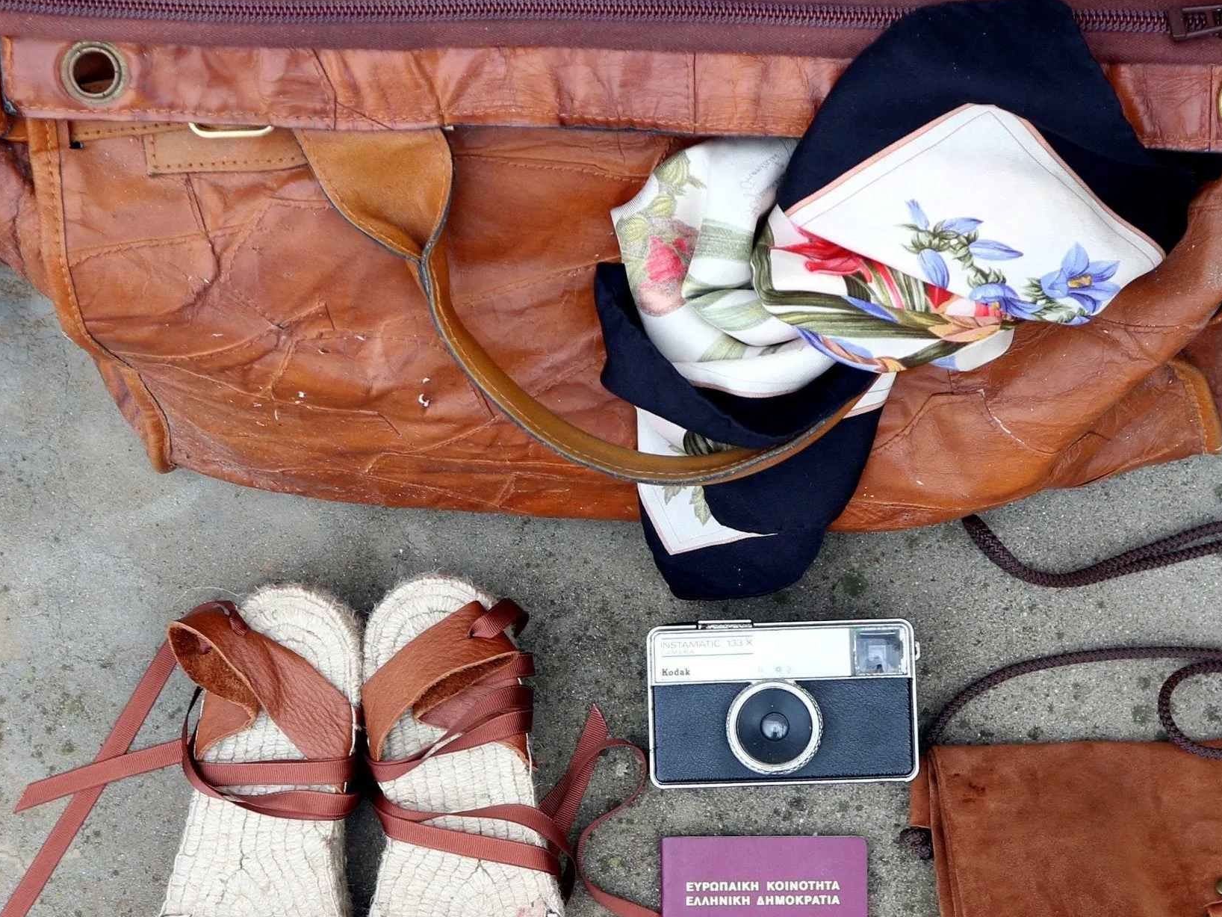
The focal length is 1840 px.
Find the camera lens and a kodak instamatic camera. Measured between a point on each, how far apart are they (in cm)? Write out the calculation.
Camera lens: at (774, 727), depth ≈ 77.6 cm
Kodak instamatic camera: at (783, 704), depth ≈ 78.1 cm
Difference across the image ≈ 1.0 cm
Depth difference = 78.1 − 77.6 = 0.5 cm
Straight-line distance = √(difference across the image² + depth difference²) = √(1.0² + 0.5²) = 1.1 cm
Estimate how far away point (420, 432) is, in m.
0.72
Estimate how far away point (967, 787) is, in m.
0.80
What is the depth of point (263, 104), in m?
0.64
